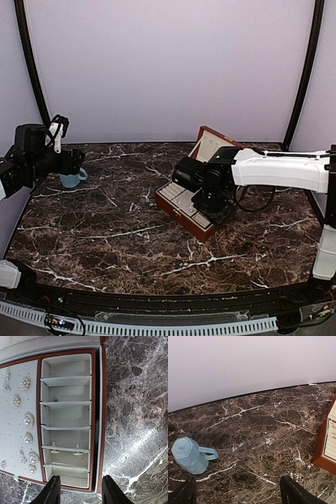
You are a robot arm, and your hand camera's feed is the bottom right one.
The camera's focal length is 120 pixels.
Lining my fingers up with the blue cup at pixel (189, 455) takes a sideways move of 11 centimeters left.
